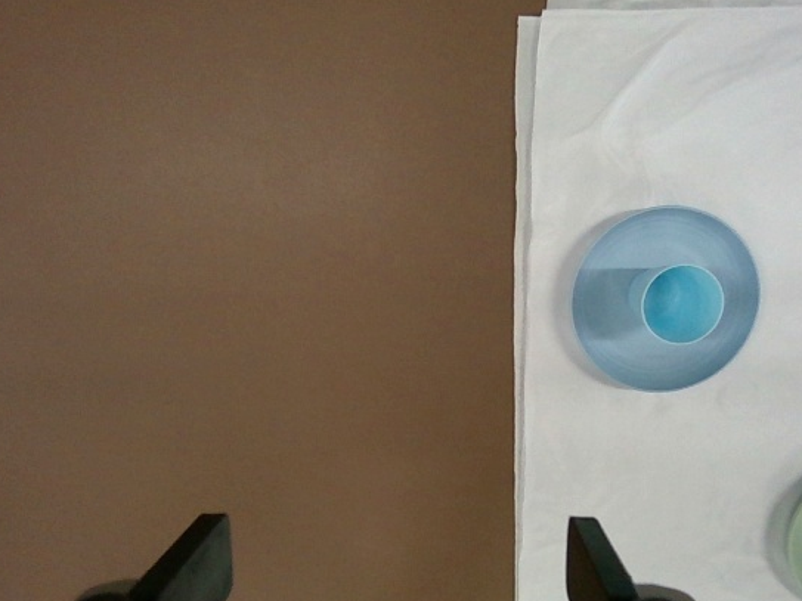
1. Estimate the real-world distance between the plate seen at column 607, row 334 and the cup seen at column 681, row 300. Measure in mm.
Roughly 82 mm in a straight line.
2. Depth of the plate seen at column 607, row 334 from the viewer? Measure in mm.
It's roughly 622 mm from the lens.
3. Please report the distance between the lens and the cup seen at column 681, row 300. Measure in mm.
Roughly 593 mm from the viewpoint.
